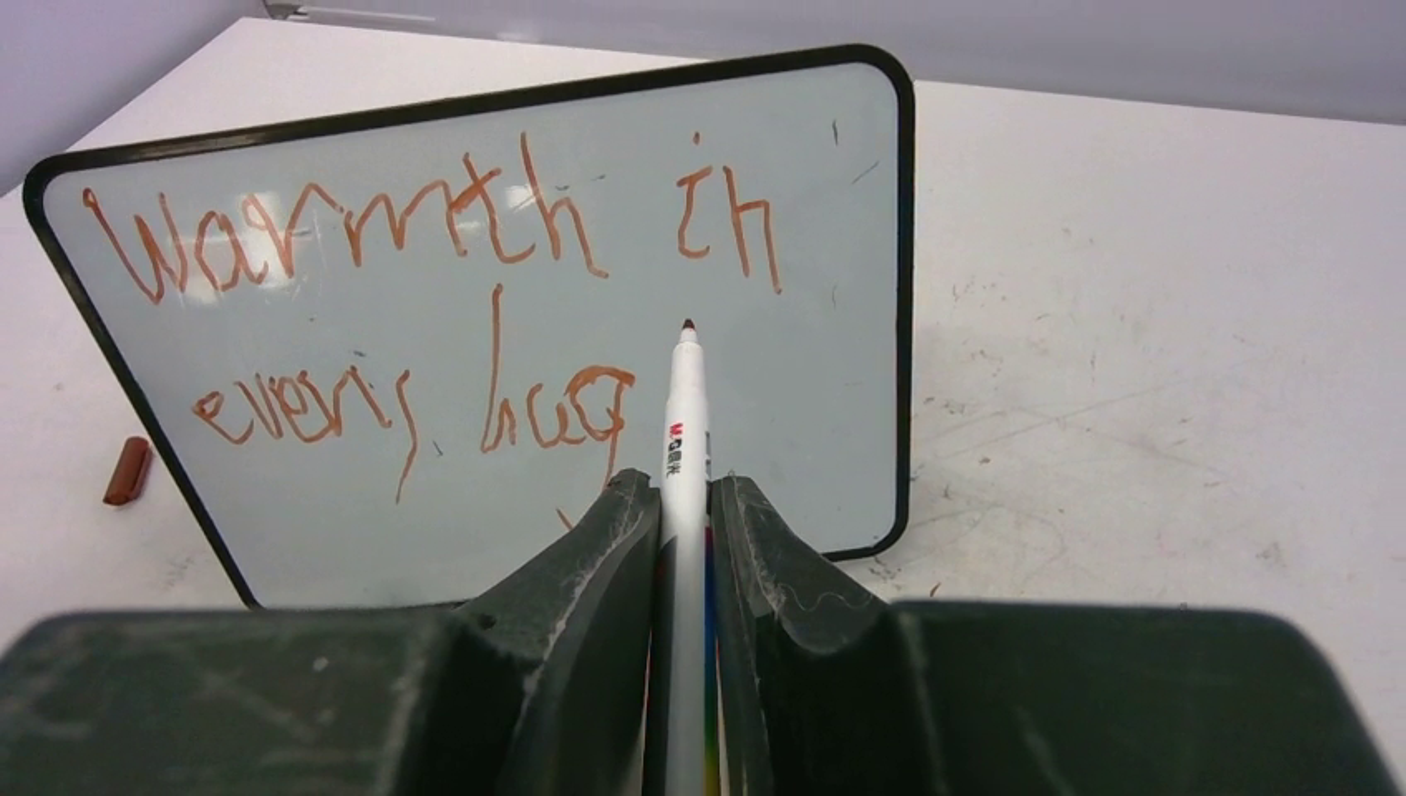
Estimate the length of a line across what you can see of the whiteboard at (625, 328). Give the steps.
Actual size ≈ 29.6 cm
Edges: (128, 392), (911, 292)
Size in the image = sqrt((911 - 128)^2 + (392 - 292)^2) = 789 px
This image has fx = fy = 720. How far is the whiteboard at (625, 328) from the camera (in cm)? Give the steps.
Depth = focal length * actual size / size in the image = 720 * 29.6 / 789 = 27.0 cm
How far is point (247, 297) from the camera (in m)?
0.25
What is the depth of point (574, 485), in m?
0.30
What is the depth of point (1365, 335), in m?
0.40
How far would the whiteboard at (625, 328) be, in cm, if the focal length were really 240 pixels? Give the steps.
Depth = focal length * actual size / size in the image = 240 * 29.6 / 789 = 9.0 cm
